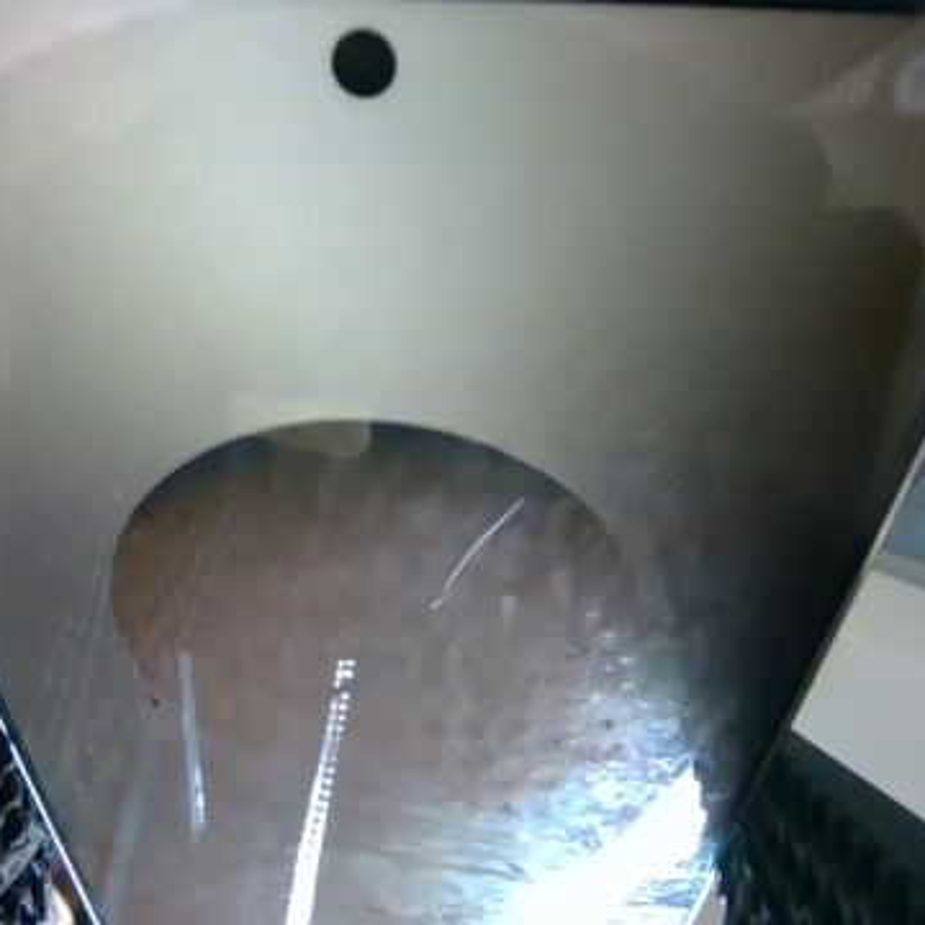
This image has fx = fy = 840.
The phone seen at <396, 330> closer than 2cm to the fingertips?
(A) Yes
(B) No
(B) No
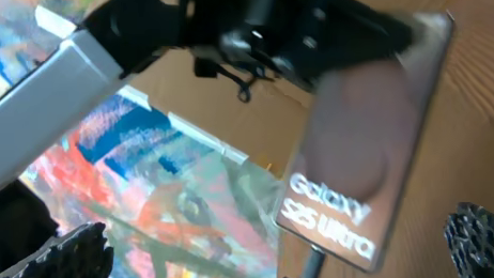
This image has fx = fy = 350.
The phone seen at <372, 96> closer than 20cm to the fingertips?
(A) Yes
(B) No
(A) Yes
